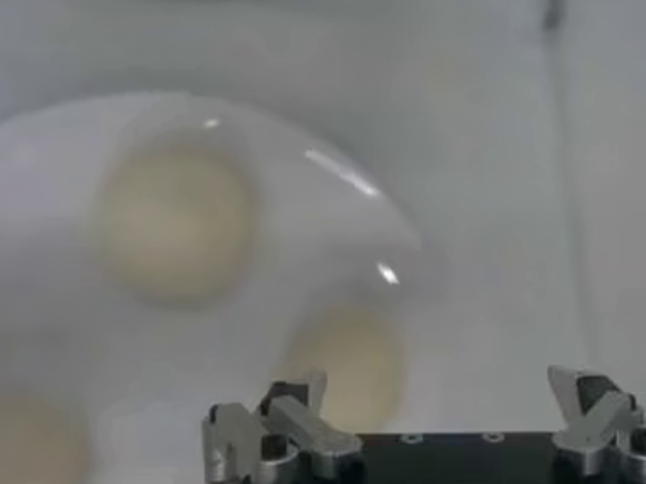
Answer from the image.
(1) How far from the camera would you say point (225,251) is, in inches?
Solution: ~13 inches
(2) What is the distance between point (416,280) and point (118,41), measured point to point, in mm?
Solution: ~233 millimeters
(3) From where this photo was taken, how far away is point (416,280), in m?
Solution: ~0.39 meters
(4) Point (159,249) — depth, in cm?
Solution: ~32 centimeters
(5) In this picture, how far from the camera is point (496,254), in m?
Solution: ~0.43 meters
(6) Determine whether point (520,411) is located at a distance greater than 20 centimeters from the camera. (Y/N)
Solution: Y
